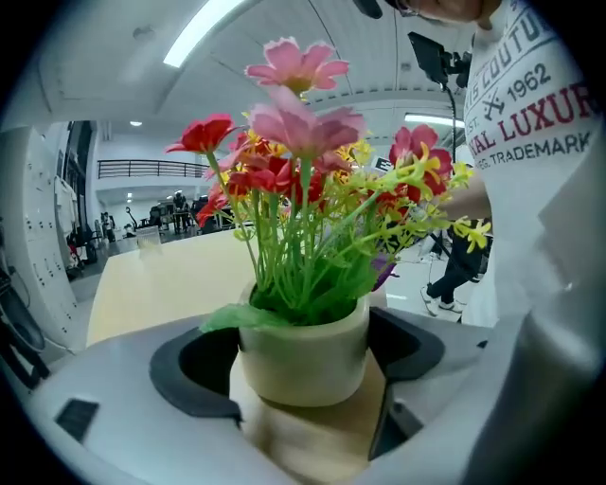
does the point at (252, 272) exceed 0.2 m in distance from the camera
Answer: yes
